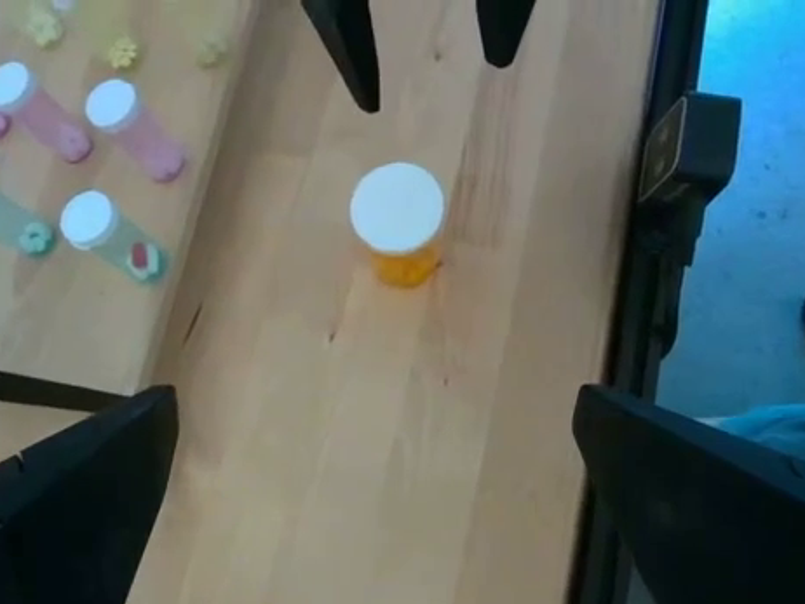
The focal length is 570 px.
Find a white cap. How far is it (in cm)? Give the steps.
Location: (398, 192)
Endpoints: (351, 208), (443, 208)
Apparent size = 443 - 351 = 92 px
Actual size ≈ 4.4 cm
Distance from the camera = focal length · actual size / apparent size = 570 · 4.4 / 92 = 27.3 cm
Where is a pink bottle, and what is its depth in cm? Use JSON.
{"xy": [14, 93], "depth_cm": 29.1}
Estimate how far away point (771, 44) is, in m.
1.151
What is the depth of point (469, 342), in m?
0.317
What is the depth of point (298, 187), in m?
0.364
